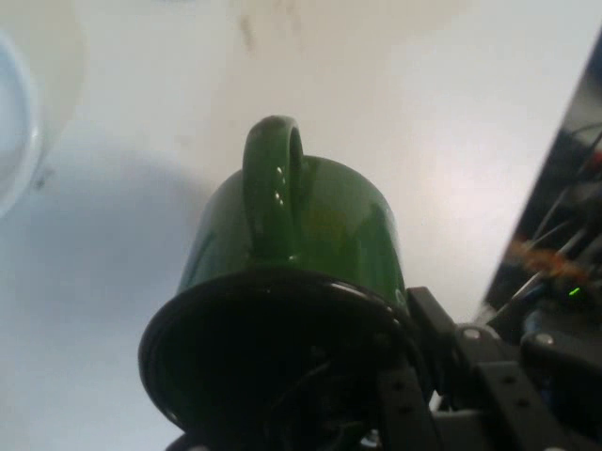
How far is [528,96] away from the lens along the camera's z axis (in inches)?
15.11

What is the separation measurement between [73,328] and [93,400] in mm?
49

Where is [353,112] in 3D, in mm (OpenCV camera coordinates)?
(34, -74, 373)

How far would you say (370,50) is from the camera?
0.373 m

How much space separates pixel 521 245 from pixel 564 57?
0.282 meters

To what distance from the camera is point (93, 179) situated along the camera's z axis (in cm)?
35.8

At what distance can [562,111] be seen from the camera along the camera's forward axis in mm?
385

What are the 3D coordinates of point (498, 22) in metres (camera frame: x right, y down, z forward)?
(0.130, -0.135, 0.382)

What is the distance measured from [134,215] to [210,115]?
0.262 ft

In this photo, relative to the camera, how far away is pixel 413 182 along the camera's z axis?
378mm

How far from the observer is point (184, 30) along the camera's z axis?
361 mm

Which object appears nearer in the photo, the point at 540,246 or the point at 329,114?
the point at 329,114

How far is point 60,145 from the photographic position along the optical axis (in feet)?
1.166

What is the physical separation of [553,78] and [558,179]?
0.969 ft

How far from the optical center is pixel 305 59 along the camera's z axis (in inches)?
14.53

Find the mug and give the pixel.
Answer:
(301, 244)
